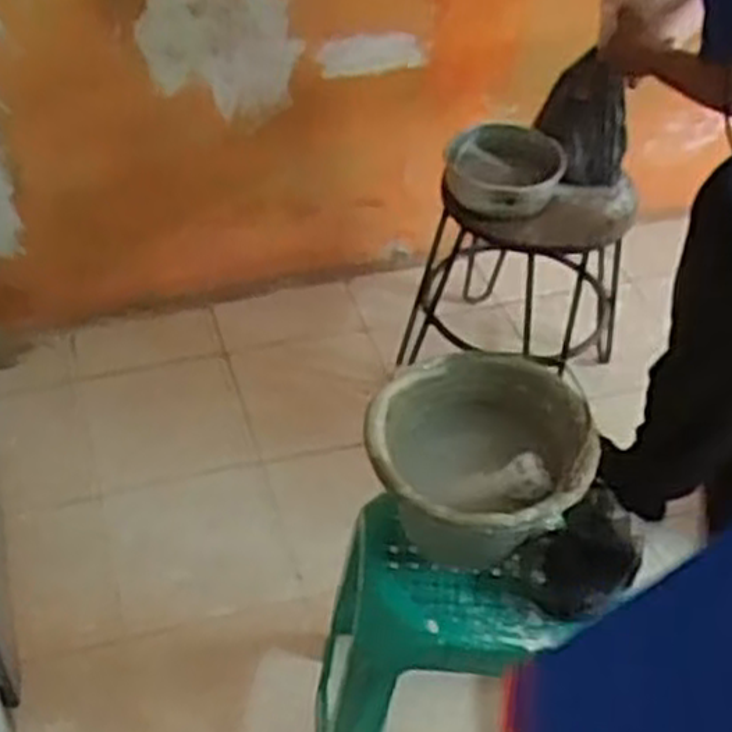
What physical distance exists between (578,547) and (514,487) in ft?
0.32

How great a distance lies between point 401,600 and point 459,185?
2.951ft

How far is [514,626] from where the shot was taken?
3.811ft

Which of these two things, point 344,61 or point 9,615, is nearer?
point 9,615

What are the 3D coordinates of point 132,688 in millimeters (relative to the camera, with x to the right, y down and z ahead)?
(-365, 507, 1604)

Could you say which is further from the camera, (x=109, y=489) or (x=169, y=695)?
(x=109, y=489)

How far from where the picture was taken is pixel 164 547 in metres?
1.76

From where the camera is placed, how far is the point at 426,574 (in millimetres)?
1229

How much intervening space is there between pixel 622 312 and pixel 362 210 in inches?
24.87

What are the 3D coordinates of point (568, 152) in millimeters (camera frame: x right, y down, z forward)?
(347, -368, 1848)

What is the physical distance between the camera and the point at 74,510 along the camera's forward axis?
1.96m

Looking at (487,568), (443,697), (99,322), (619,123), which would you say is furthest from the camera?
(99,322)

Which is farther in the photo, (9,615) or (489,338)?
(489,338)

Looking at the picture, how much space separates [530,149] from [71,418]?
101.6 cm

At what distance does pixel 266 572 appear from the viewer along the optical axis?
177.0 cm

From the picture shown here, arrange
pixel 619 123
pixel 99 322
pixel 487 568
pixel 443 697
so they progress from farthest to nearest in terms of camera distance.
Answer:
pixel 99 322
pixel 619 123
pixel 443 697
pixel 487 568

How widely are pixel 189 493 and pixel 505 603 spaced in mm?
873

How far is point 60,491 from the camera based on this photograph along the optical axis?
1959mm

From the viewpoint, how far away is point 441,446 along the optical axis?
1.24m

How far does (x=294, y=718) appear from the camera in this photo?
5.308 feet

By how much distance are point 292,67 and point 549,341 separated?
32.73 inches

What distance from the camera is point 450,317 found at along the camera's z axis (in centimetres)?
233.2

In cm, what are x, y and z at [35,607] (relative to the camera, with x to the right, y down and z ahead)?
(-52.8, 38.7, 162.3)
